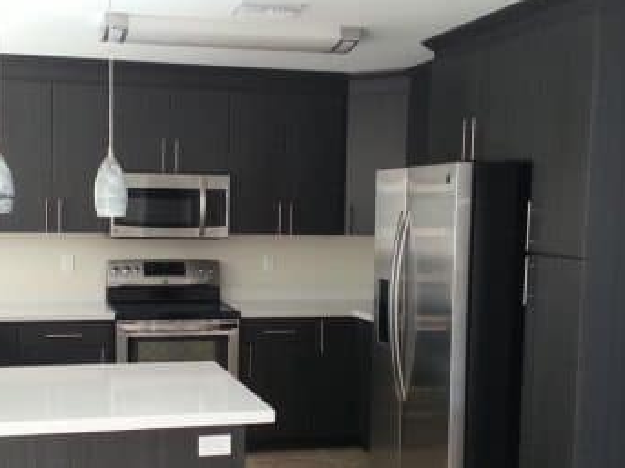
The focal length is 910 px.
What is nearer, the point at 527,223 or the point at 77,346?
the point at 527,223

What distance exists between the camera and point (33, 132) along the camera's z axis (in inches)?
207

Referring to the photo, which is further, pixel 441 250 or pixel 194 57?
pixel 194 57

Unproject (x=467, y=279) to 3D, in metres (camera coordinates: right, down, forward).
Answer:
(0.64, 0.19, 3.83)

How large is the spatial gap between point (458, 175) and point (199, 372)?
134 cm

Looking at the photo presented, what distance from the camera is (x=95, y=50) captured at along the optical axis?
16.4 ft

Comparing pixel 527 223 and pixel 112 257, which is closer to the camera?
pixel 527 223

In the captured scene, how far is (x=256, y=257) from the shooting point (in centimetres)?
611

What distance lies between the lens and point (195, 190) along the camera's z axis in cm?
556

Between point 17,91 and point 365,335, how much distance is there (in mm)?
2519

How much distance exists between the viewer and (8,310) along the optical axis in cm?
532

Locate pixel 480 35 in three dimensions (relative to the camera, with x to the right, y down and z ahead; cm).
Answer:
(75, -89, 425)

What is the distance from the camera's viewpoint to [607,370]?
11.5ft

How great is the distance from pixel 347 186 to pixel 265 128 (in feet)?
2.10

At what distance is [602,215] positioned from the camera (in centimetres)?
348

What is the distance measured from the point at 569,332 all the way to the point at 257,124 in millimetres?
2742

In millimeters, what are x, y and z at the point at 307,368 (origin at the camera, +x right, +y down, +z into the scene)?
(-34, 824, 5527)

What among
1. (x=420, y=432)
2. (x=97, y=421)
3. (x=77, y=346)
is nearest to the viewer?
(x=97, y=421)

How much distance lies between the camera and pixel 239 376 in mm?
5364

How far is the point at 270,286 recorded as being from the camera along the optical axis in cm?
614

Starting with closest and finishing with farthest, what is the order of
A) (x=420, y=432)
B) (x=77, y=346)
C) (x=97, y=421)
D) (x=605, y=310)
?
(x=97, y=421) → (x=605, y=310) → (x=420, y=432) → (x=77, y=346)

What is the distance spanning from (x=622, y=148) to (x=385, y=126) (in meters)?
2.41

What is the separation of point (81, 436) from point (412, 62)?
11.1 feet
